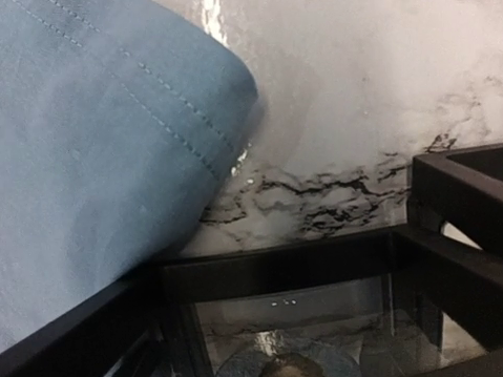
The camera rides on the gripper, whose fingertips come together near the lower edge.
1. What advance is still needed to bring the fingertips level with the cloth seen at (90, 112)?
27 mm along the approach axis.
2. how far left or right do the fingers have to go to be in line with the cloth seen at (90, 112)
Around 46 mm to the left.
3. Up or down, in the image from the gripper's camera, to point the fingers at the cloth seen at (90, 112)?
Needs to go up.
